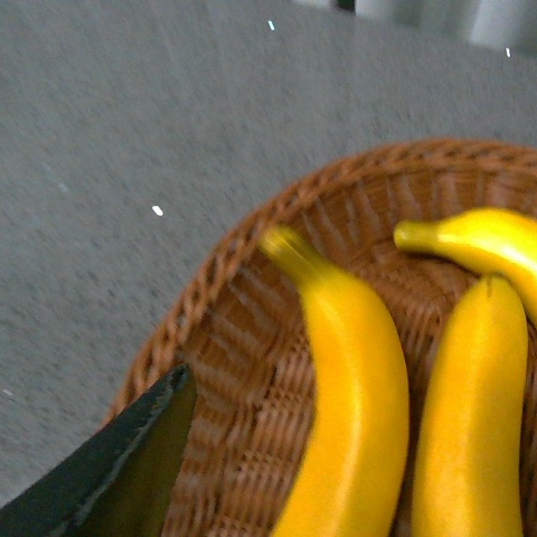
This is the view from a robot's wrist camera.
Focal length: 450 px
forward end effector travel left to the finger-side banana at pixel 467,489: 3.2 cm
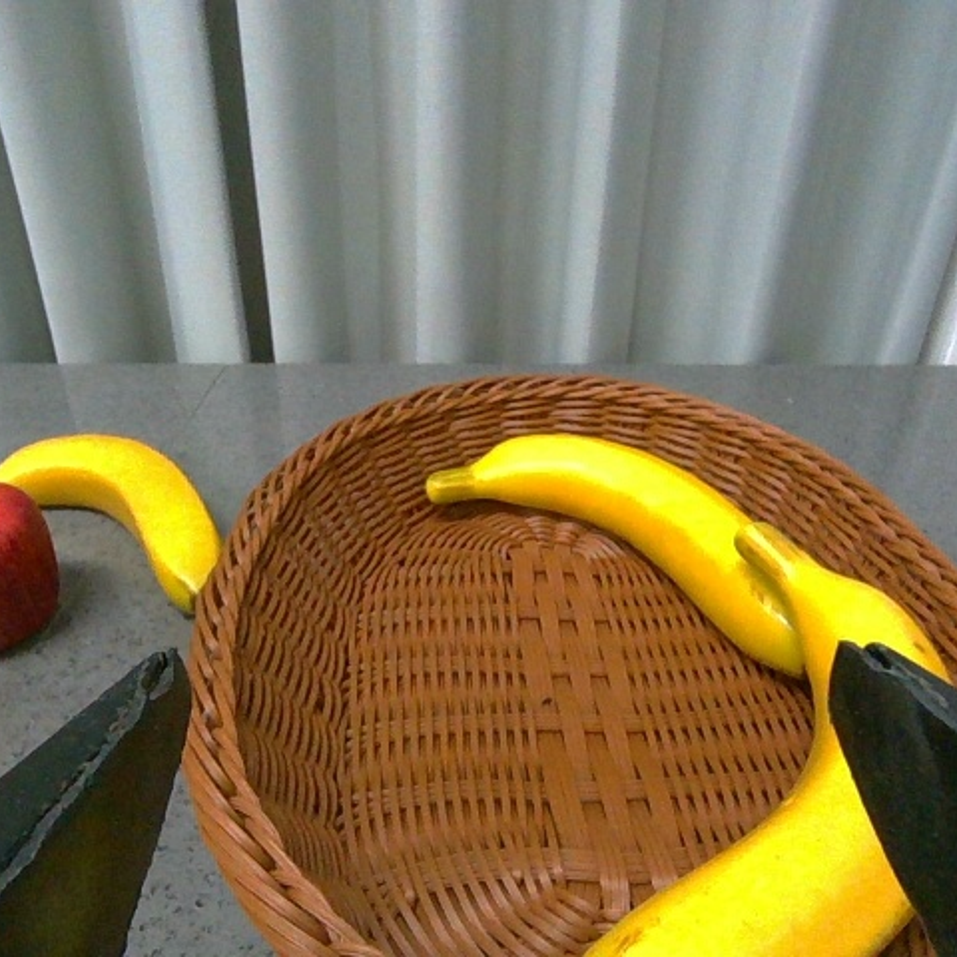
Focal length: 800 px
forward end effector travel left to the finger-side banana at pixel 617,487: 24.2 cm
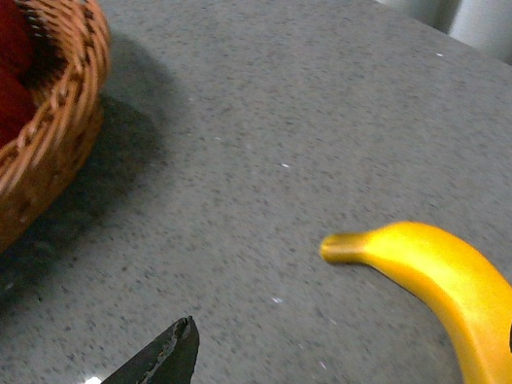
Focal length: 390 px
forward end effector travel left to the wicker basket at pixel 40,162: 10.7 cm
